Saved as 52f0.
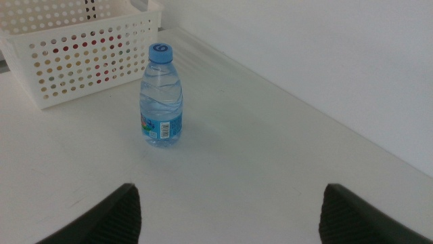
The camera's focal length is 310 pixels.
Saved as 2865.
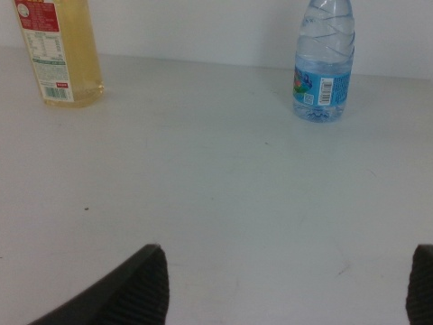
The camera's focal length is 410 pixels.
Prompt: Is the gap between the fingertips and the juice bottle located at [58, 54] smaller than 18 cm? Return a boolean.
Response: False

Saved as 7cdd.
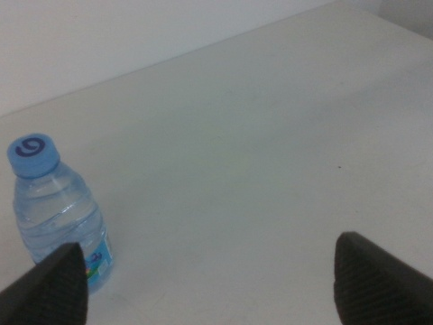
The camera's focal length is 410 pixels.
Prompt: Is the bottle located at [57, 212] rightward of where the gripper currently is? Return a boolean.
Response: False

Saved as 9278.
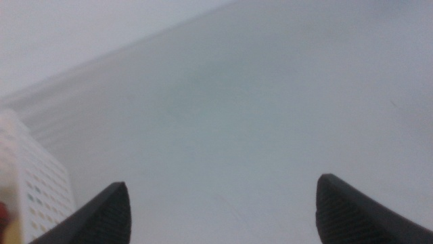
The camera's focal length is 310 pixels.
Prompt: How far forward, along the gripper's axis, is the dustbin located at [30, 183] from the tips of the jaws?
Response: Approximately 18.2 cm.

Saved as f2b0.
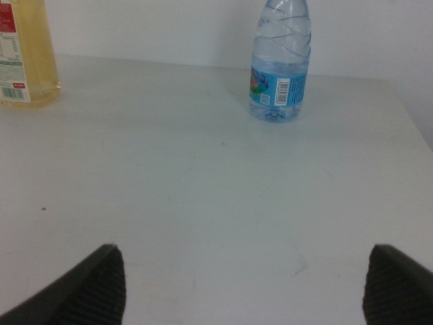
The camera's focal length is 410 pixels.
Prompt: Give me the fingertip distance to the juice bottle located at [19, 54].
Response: Approximately 41.9 cm.

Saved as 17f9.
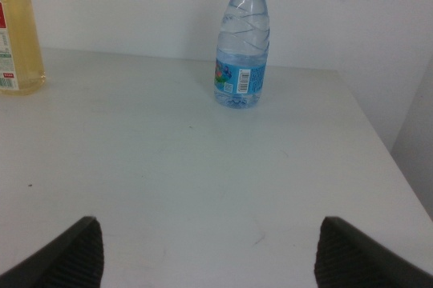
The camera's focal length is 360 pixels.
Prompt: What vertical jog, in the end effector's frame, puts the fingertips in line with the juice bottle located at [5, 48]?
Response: Up: 3.1 cm.

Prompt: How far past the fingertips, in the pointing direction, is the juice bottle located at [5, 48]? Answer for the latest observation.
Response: Approximately 34.7 cm.

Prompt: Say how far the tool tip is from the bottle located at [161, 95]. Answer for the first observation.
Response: Approximately 32.7 cm.

